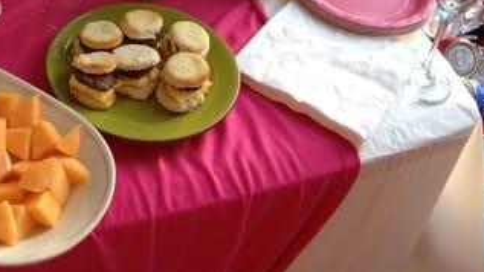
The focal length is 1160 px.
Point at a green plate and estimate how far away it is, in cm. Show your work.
Pixel: (150, 109)
Edges: (46, 63), (232, 103)
Size in pixels = sqrt((232 - 46)**2 + (103 - 63)**2) = 190 px
True size ~ 19.9 cm
Distance = focal length * true size / size in pixels = 1160 * 19.9 / 190 = 121.5 cm
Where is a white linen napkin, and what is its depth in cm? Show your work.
Pixel: (330, 71)
Edges: (238, 52), (408, 86)
Size in pixels = sqrt((408 - 238)**2 + (86 - 52)**2) = 173 px
True size ~ 19.4 cm
Distance = focal length * true size / size in pixels = 1160 * 19.4 / 173 = 130.1 cm
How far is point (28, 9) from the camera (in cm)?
134.1
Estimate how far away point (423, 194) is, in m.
1.302
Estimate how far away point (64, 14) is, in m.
1.339
